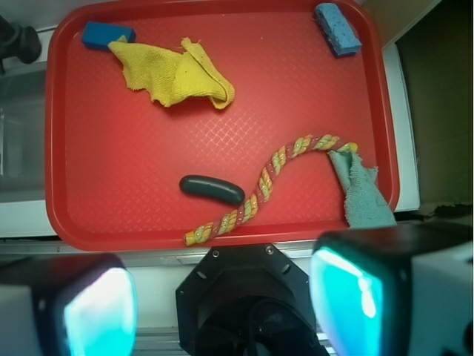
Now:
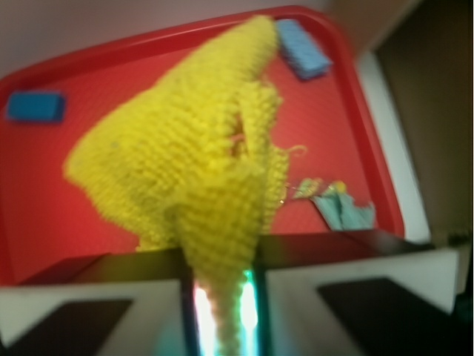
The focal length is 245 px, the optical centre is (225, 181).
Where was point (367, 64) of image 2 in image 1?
[392, 54]
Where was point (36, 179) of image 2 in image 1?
[100, 97]
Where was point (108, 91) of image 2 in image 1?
[174, 35]
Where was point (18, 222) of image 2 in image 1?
[77, 131]
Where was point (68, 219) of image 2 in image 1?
[124, 135]
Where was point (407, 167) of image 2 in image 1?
[410, 145]
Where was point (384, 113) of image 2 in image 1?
[398, 97]
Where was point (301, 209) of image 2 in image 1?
[319, 159]
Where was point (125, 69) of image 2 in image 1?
[191, 20]
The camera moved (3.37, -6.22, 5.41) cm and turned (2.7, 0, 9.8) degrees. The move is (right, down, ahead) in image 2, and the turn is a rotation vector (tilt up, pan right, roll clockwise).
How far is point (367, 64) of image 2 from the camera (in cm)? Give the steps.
Match in image 1: (392, 54)
Lens distortion: too large to triangulate
Depth by eye ≈ 28.4 cm
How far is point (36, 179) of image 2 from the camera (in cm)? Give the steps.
Match in image 1: (100, 97)
Lens distortion: too large to triangulate
Depth by eye ≈ 25.9 cm
